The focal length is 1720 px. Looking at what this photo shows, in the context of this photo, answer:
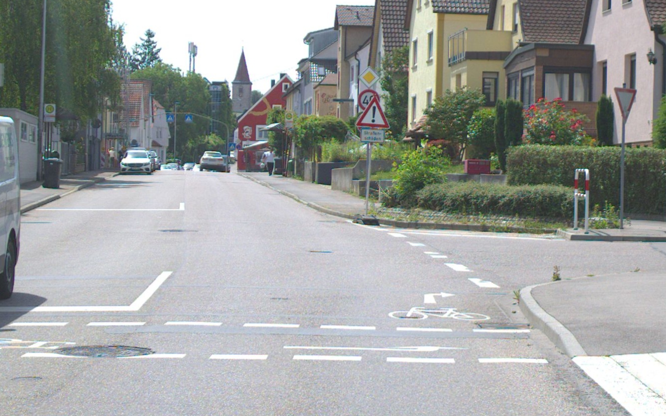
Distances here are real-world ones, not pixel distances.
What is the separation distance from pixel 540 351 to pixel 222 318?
3732 millimetres

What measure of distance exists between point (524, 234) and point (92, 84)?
38.3 metres

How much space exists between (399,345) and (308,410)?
385 centimetres

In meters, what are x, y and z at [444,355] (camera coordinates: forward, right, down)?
(14.04, 0.91, 1.20)

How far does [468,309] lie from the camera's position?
1873cm

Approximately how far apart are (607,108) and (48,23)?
2702 centimetres

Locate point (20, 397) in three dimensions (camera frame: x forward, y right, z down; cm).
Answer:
(1146, -207, 125)

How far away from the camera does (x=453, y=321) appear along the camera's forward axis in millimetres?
17313

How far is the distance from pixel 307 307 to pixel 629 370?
5996 mm

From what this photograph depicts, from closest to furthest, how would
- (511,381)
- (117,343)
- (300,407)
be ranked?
(300,407) → (511,381) → (117,343)

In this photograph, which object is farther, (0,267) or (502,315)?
(502,315)

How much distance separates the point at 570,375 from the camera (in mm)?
12726

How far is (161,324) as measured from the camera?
1629 cm

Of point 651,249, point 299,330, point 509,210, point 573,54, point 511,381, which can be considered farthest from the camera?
point 573,54

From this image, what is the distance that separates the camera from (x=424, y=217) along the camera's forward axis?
39877mm

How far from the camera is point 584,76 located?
54.5 m

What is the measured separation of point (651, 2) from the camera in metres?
49.8

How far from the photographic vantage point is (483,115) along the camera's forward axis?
216 ft

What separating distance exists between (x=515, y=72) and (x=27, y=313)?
169 ft

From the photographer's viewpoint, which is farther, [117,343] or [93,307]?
[93,307]

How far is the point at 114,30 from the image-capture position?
7435 centimetres

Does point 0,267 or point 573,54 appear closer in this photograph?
point 0,267

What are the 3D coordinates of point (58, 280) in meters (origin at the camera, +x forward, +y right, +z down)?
(22.11, -3.51, 0.92)
